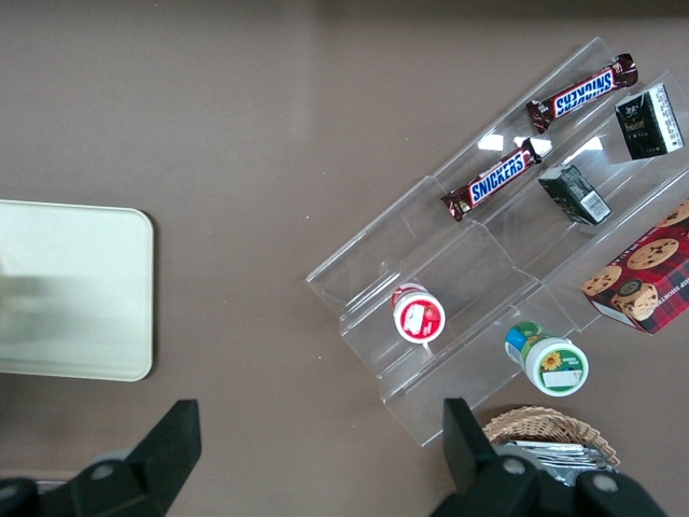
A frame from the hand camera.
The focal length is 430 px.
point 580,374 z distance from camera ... 37.6 centimeters
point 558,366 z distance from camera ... 37.8 centimeters
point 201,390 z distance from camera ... 63.9 centimeters
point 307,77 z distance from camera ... 57.4 centimeters
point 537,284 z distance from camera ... 48.6 centimeters
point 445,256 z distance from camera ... 59.3 centimeters
